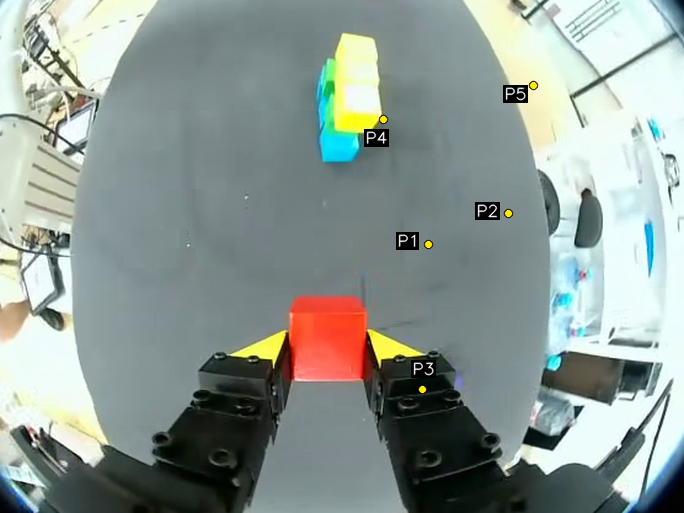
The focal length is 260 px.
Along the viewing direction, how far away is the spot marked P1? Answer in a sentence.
It's 27.3 centimeters away.
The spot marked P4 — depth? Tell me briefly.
Maybe 26.8 centimeters.
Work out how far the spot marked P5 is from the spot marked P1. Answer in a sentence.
My estimate is 252.6 centimeters.
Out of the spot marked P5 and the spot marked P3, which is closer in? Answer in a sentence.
I'd say the spot marked P3.
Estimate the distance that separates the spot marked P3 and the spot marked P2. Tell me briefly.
Looks like 33.1 centimeters.
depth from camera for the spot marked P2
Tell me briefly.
30.7 centimeters, roughly.
